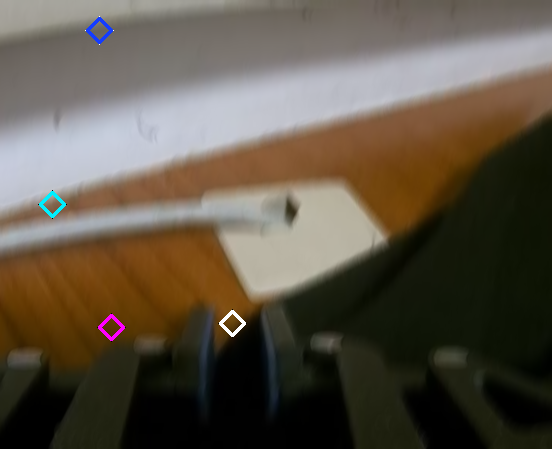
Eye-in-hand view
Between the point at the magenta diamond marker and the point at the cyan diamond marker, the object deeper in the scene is the point at the cyan diamond marker.
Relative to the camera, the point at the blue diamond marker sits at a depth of 18.4 cm.
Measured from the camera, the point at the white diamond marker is 18.4 cm away.
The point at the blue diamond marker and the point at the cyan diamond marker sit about 6.8 cm from each other.
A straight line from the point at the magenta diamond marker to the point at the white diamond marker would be 3.9 cm long.
